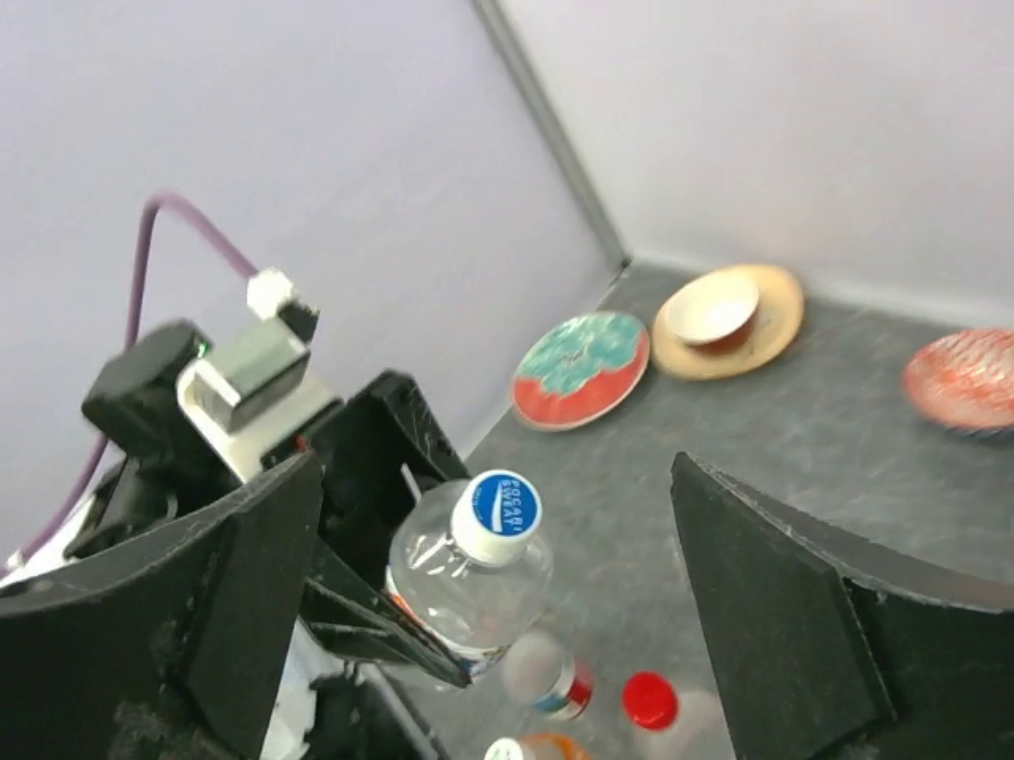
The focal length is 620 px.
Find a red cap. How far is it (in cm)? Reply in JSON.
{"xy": [650, 697], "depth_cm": 36.8}
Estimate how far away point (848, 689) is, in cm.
7.5
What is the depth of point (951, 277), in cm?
66.6
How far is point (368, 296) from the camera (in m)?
0.849
